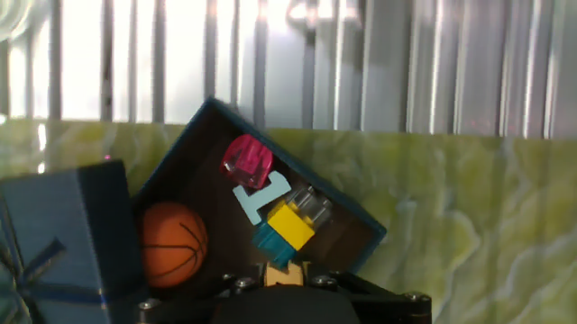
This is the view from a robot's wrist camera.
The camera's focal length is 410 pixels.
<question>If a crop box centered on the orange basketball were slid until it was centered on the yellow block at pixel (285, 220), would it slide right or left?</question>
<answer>right</answer>
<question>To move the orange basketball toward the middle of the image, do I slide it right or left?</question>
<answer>right</answer>
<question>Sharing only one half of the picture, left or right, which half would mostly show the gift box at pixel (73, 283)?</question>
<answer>left</answer>
